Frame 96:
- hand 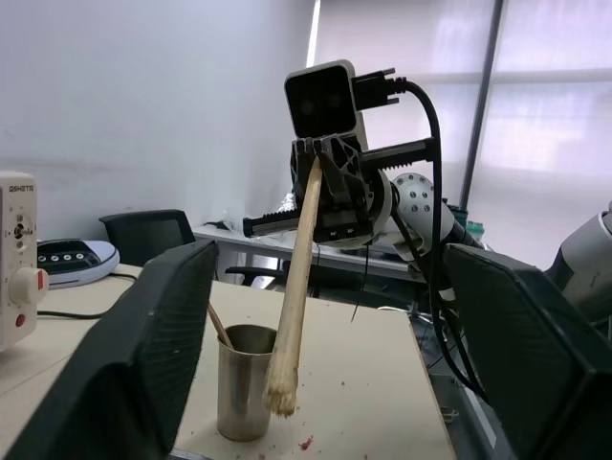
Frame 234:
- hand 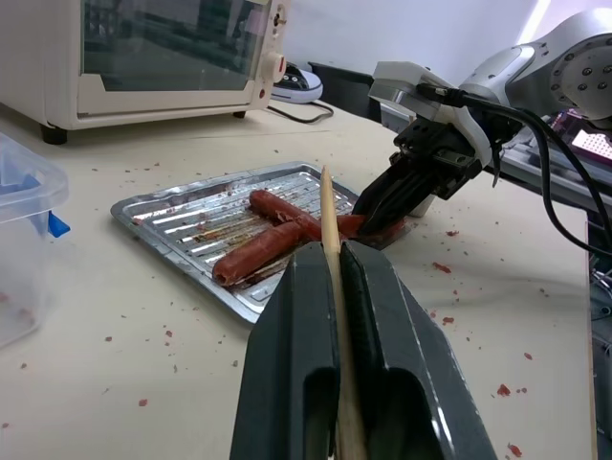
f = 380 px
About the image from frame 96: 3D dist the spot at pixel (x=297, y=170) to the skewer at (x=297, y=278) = 11.8 centimeters
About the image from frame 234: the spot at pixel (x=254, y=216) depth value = 30.7 centimeters
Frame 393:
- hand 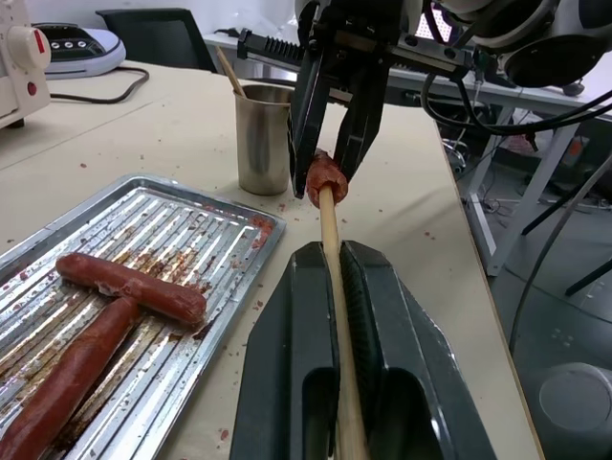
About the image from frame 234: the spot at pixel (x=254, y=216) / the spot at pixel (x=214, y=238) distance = 5.0 centimeters
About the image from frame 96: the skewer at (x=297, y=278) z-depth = 11.3 centimeters
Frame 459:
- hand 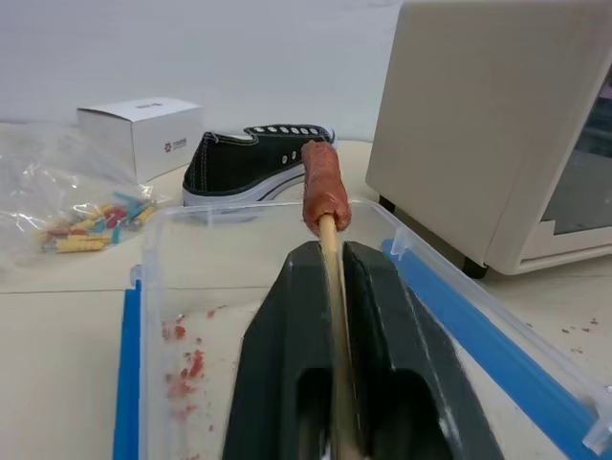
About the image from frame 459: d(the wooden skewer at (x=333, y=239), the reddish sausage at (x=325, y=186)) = 2.6 centimeters
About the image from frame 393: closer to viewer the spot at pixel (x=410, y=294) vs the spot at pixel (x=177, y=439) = The spot at pixel (x=410, y=294)
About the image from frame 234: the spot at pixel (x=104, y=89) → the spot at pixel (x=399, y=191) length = 27.6 centimeters
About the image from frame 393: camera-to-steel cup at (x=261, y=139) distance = 32.7 centimeters
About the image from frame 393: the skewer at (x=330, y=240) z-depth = 10.8 centimeters
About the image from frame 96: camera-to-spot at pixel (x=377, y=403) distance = 42.3 centimeters
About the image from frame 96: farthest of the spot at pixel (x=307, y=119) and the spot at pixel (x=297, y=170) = The spot at pixel (x=307, y=119)
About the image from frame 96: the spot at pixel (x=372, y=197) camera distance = 25.5 centimeters
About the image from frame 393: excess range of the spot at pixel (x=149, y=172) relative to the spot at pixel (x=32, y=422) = 23.1 centimeters
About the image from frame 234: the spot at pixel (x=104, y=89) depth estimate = 33.5 centimeters
